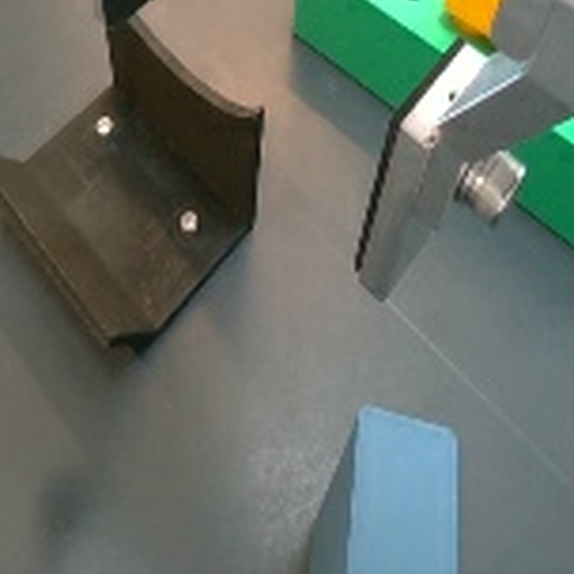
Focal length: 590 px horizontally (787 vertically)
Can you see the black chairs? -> No
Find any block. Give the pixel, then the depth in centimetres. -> 383,541, 18.6 centimetres
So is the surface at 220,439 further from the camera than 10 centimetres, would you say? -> Yes
